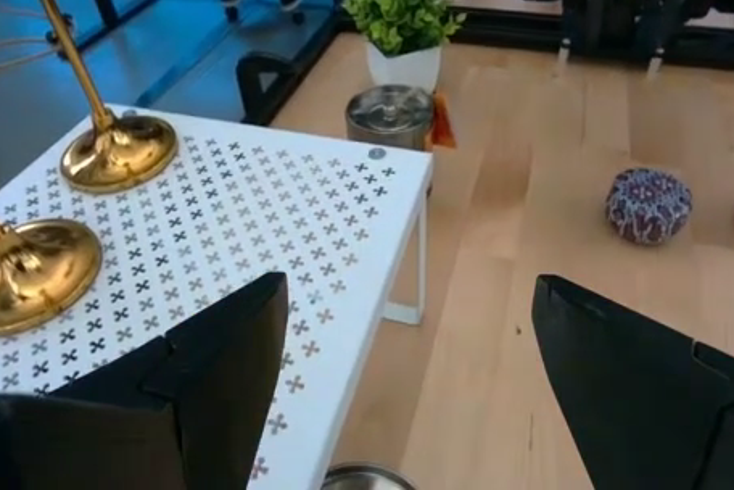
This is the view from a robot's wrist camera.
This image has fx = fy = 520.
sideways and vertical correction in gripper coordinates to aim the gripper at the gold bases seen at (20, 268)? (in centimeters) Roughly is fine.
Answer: 16 cm left; 5 cm down
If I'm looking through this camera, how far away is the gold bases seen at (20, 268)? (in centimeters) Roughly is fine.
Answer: 23 cm
